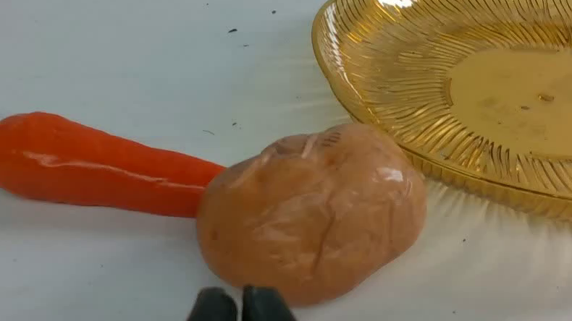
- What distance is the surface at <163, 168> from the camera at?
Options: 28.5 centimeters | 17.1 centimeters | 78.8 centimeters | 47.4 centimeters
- 28.5 centimeters
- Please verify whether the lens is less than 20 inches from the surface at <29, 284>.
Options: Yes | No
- Yes
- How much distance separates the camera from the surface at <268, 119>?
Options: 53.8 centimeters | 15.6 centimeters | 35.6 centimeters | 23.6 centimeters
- 35.6 centimeters
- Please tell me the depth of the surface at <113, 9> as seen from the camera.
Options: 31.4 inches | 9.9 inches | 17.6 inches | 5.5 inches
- 17.6 inches
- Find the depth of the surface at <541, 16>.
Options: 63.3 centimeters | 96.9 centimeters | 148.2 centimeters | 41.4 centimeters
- 41.4 centimeters
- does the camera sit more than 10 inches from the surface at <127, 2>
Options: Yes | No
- Yes
